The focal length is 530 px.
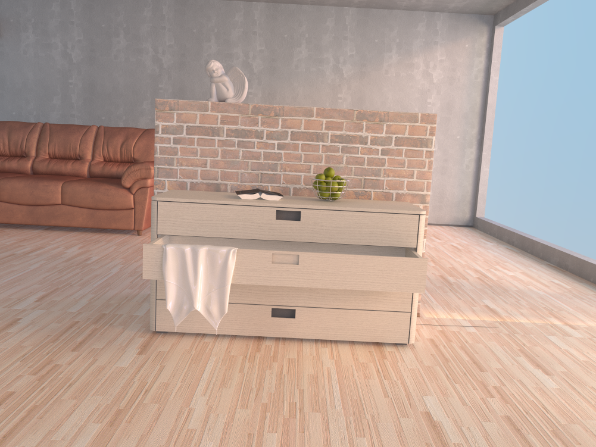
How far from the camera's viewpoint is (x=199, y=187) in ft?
8.84

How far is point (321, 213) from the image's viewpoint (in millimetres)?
2255

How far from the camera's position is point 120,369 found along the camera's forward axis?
1.97 m

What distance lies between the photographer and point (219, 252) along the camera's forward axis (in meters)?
2.05

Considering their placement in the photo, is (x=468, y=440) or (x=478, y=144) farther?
(x=478, y=144)

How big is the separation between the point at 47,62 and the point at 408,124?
16.8 feet

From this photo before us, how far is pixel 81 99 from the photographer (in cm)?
621

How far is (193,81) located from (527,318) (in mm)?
4669

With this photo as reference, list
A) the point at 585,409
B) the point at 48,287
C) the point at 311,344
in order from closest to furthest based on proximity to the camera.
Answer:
the point at 585,409 → the point at 311,344 → the point at 48,287

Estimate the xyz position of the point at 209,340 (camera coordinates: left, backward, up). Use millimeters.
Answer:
(386, -2304, -511)

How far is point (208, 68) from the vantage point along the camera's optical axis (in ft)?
8.77

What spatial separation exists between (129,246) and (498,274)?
2845 millimetres

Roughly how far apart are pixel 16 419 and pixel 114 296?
1.31m

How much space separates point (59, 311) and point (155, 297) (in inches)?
23.9

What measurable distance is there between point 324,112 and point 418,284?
40.5 inches

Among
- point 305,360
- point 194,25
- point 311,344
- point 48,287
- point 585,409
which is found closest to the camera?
point 585,409

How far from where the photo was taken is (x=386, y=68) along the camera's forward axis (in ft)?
20.2

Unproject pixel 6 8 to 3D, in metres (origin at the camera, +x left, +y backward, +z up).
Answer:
(3.34, -6.06, 2.46)

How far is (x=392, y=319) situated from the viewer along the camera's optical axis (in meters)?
2.32

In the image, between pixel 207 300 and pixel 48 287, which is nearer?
pixel 207 300

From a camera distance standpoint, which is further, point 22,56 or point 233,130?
point 22,56

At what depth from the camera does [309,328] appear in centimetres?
233

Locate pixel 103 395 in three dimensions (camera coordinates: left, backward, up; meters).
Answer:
(0.65, -1.77, -0.58)
